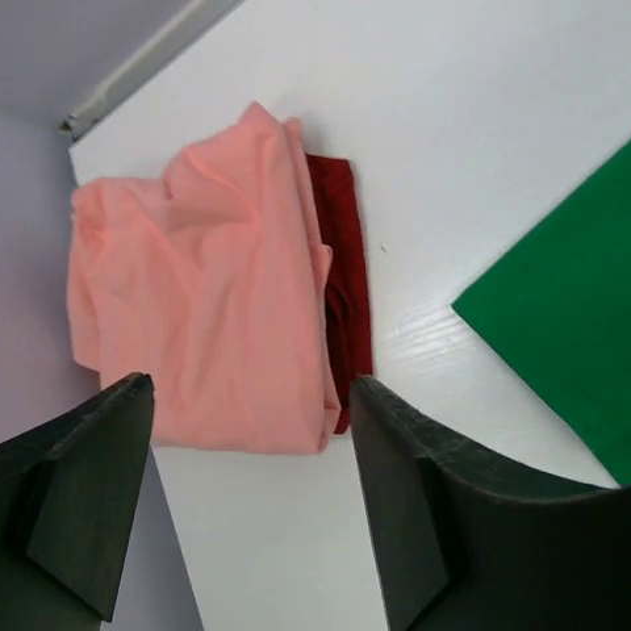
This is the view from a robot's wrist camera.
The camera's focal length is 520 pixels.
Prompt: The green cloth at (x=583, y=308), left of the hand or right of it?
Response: Easy: right.

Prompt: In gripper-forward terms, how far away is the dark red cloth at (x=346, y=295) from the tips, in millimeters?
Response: Close to 167 mm.

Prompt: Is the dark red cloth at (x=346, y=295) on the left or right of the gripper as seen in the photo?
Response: Looks like right.

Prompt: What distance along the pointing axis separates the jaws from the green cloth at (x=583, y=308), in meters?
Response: Looks like 0.115 m.

